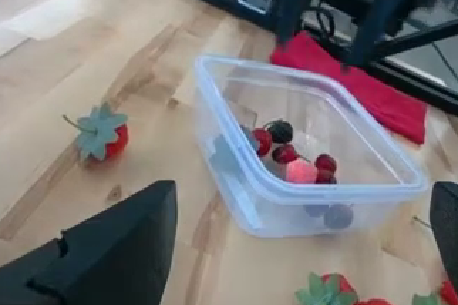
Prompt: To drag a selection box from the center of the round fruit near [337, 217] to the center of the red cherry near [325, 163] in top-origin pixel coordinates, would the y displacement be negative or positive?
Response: negative

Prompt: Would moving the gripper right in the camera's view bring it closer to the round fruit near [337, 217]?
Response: yes

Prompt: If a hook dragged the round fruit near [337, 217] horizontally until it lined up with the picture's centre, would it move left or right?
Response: left

